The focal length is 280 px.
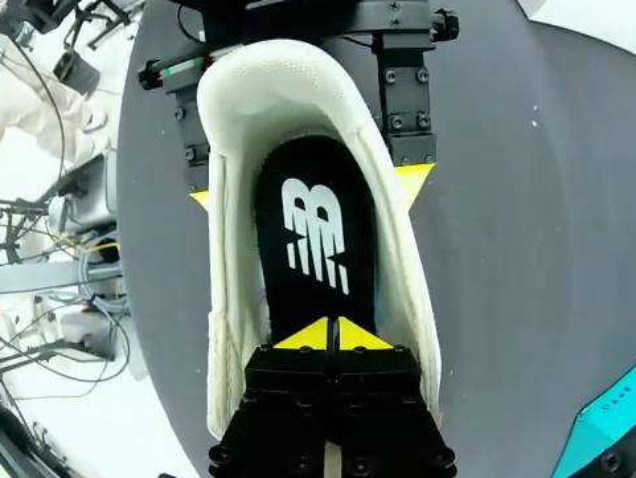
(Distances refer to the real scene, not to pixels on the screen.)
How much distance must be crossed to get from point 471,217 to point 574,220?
4.06 inches

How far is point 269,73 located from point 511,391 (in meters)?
0.258

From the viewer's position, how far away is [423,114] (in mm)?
106

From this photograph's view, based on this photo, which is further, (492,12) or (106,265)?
(106,265)

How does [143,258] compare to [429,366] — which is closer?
[429,366]

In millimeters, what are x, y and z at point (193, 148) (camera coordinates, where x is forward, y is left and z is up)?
(122, 61, 42)

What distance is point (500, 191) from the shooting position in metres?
0.161

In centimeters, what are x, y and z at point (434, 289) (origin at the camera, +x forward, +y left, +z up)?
(16.8, -7.5, -3.3)

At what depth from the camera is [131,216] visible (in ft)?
0.638

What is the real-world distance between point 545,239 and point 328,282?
16.4cm

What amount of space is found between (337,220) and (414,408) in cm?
9.2

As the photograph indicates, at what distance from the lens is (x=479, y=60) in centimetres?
15.8

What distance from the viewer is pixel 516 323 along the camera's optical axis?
16.2cm

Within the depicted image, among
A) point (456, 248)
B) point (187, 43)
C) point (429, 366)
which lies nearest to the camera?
point (429, 366)

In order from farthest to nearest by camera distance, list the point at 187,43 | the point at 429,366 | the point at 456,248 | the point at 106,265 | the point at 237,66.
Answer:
1. the point at 106,265
2. the point at 187,43
3. the point at 456,248
4. the point at 429,366
5. the point at 237,66

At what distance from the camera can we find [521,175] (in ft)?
0.519

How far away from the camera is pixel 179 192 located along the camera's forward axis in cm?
18.7

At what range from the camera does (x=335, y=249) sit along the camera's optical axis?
13.8 centimetres

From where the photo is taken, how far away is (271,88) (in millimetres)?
70

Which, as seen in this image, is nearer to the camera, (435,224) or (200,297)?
(435,224)

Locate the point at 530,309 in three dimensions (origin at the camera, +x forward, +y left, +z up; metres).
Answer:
(0.160, -0.157, -0.056)

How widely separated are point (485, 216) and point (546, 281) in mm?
77

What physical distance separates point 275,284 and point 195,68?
0.113 meters
